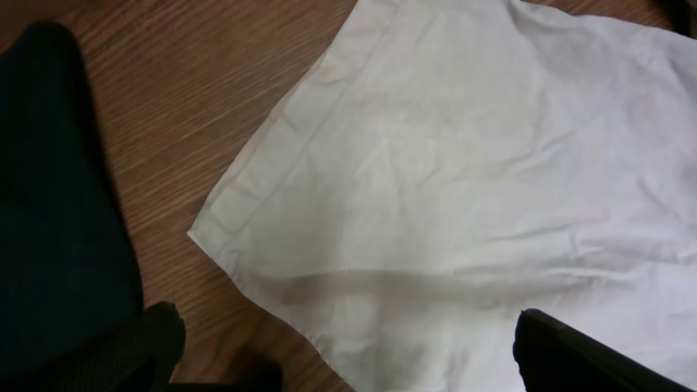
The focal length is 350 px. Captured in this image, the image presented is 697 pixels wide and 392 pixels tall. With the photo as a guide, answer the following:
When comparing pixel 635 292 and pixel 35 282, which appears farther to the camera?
pixel 635 292

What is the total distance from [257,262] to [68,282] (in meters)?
0.12

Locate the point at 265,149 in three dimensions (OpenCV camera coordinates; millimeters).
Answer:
(-60, -33, 250)

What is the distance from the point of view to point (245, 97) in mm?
252

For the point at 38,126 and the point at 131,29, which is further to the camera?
the point at 131,29

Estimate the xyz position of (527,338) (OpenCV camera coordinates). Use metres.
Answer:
(0.045, 0.036, 0.090)

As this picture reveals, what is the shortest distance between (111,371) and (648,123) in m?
0.34

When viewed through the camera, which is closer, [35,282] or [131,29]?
[35,282]

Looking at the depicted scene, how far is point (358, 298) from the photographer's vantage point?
0.25 m

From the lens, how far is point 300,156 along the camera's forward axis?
0.25 m

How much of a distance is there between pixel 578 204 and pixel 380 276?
5.96 inches

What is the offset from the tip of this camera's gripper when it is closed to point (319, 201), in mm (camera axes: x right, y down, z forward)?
(-20, -30, 154)

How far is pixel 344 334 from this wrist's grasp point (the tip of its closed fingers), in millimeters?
162

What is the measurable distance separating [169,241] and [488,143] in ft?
0.77

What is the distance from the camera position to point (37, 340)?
226 mm

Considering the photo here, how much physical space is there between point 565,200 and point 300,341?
8.37 inches

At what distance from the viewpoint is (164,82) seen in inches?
9.89

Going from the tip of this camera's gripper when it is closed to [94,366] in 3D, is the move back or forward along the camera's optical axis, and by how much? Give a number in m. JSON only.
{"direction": "back", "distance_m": 0.031}

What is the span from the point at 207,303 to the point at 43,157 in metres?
0.14

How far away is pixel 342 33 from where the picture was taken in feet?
0.84

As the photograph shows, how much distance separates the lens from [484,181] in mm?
251

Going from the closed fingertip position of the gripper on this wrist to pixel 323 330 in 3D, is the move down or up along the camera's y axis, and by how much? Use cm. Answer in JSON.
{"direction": "down", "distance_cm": 5.9}

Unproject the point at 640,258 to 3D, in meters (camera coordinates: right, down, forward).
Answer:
(0.209, 0.045, 0.251)

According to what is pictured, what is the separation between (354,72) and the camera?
25.4cm

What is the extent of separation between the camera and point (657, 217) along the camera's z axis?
252 millimetres
